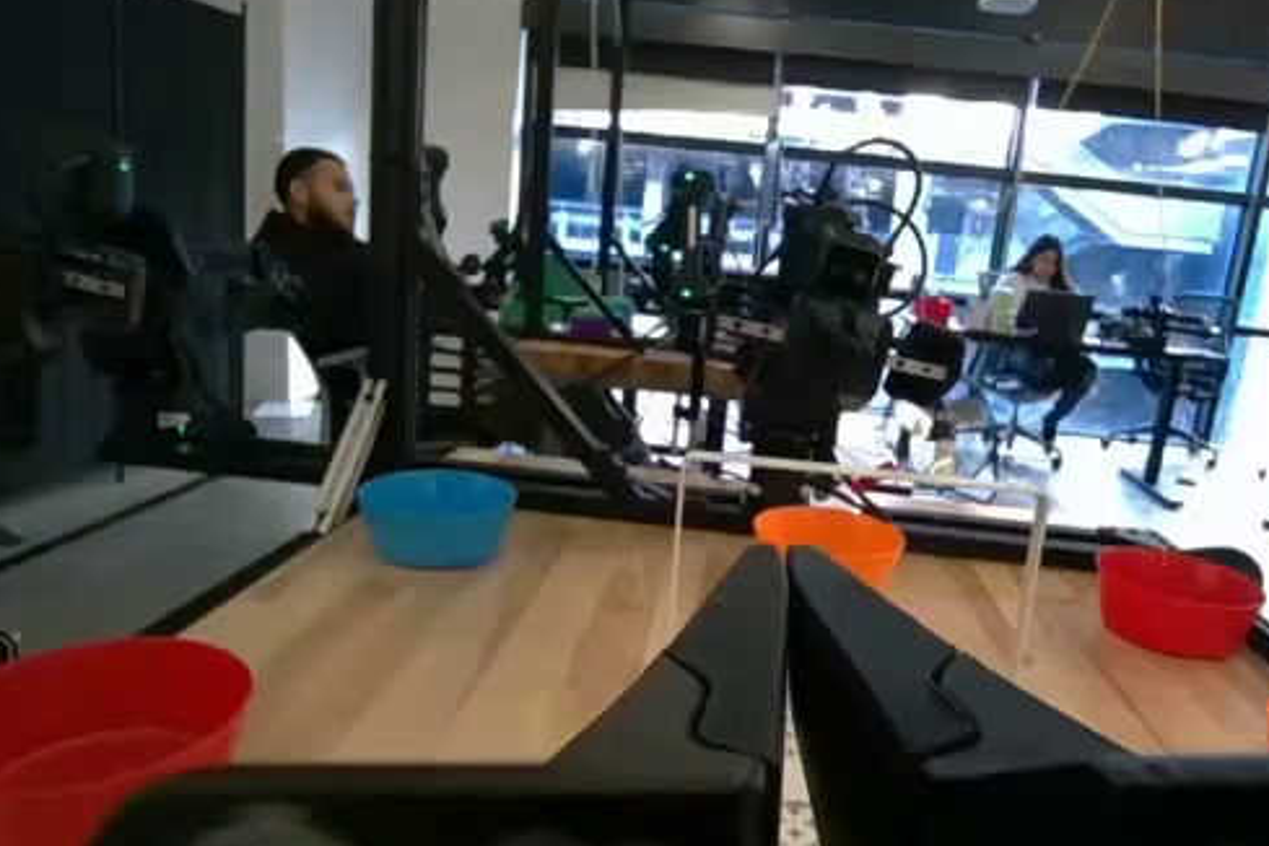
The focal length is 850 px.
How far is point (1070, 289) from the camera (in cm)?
449.4
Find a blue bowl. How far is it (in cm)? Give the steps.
Pixel: (458, 520)
Opposite edges: (367, 519), (507, 519)
Size in pixels = 507 − 367 = 140 px
Real size ≈ 9.9 cm
Distance from the camera = focal length × real size ÷ size in pixels = 850 × 9.9 ÷ 140 = 60.1 cm
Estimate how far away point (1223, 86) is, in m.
4.33
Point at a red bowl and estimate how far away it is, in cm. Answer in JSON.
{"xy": [1179, 603], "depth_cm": 59.5}
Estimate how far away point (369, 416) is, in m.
0.74
